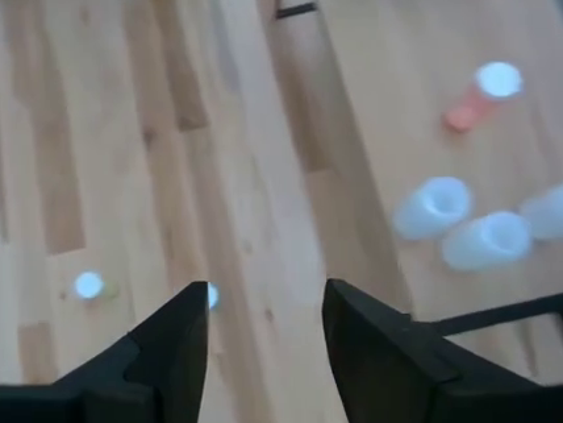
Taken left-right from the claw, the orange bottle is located 17.4 centimetres to the right.
